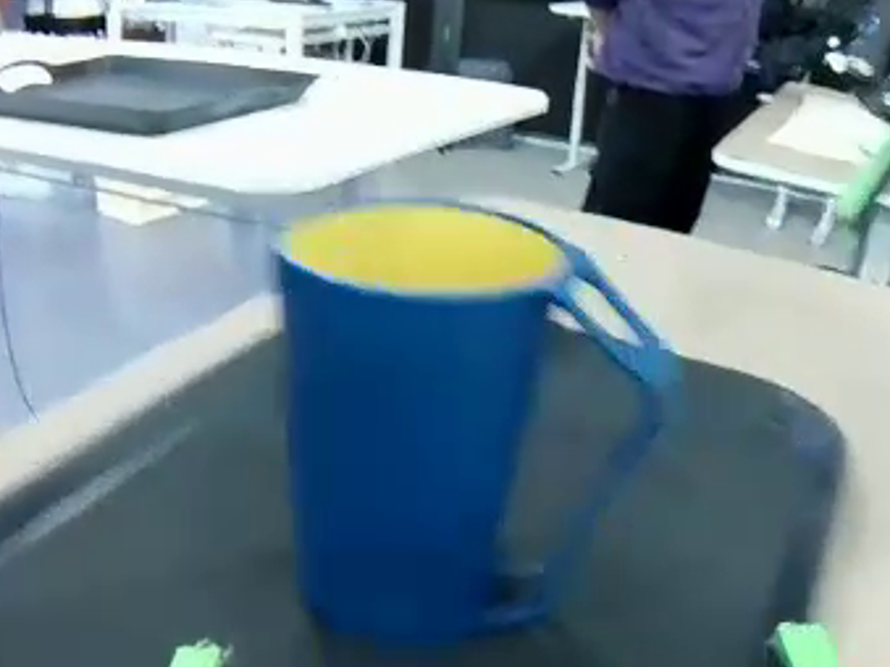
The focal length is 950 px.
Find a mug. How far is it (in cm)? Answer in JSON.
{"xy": [423, 421], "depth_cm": 23.6}
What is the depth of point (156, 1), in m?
3.751
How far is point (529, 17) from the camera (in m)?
4.568
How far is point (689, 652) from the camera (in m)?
0.286
